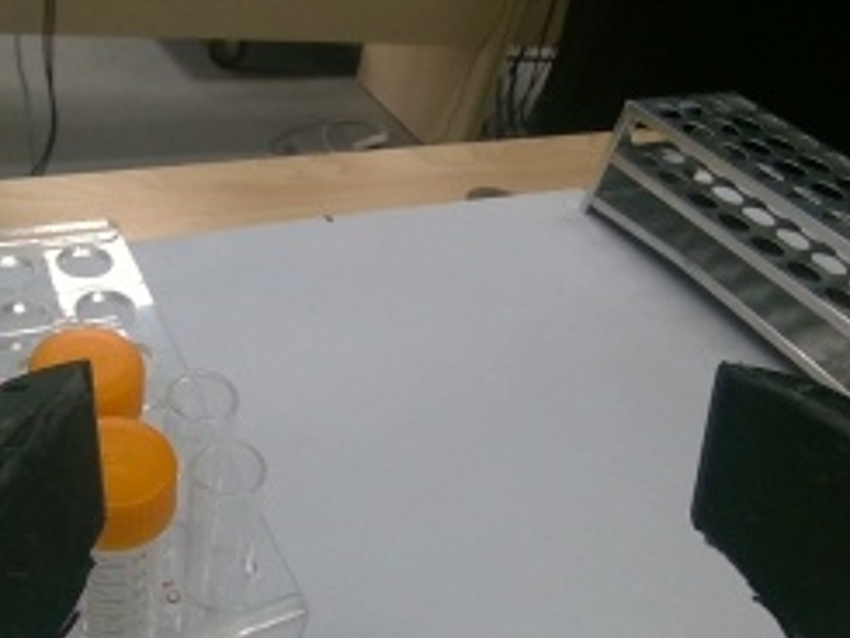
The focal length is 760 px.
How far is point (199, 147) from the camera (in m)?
1.835
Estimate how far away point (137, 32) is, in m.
1.411
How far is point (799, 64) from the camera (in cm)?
107.4
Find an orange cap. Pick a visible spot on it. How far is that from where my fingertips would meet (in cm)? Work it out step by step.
Where the fingertips would meet: pixel (388, 405), depth ≈ 11.2 cm
Orange cap: pixel (119, 358), depth ≈ 13.9 cm
Forward = object depth − fingertip depth = 13.9 − 11.2 = 2.7 cm
Right of the fingertips ≈ -4.7 cm
Down from the fingertips ≈ -0.8 cm
Distance = √(forward² + right² + down²) = √(2.7² + (-4.7)² + (-0.8)²) = 5.5 cm
